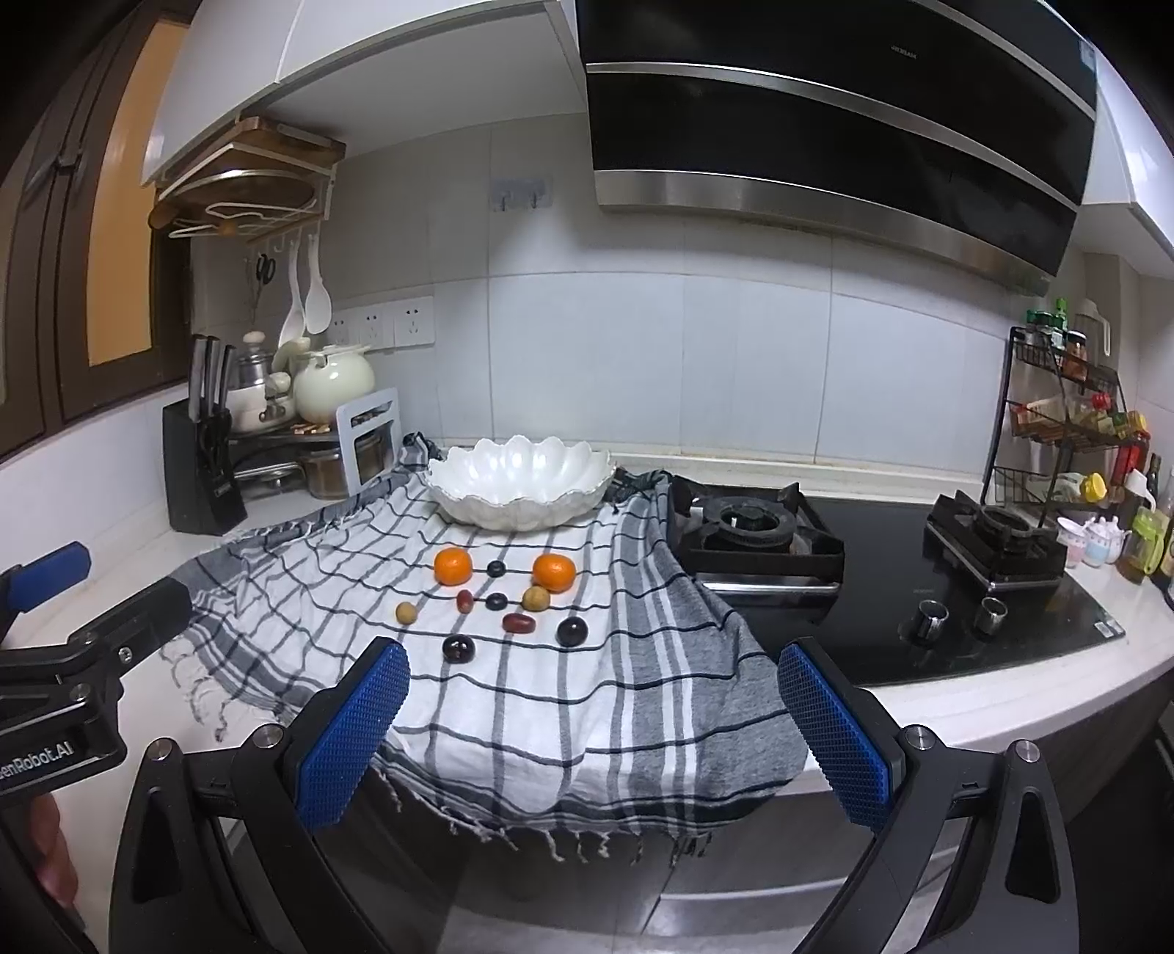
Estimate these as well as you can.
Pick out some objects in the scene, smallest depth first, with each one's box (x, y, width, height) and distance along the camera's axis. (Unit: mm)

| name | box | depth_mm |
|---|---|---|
| checkered cloth | [175, 470, 631, 367] | 331 |
| small brown fruit | [395, 602, 23, 24] | 413 |
| red date | [502, 613, 34, 22] | 413 |
| small brown fruit | [521, 586, 29, 27] | 441 |
| black gas stove | [669, 478, 455, 207] | 451 |
| orange fruit | [532, 553, 45, 41] | 465 |
| orange fruit | [434, 547, 39, 39] | 477 |
| white ladle | [305, 232, 27, 103] | 640 |
| white ladle | [278, 233, 27, 115] | 655 |
| white scalloped bowl | [423, 436, 192, 95] | 746 |

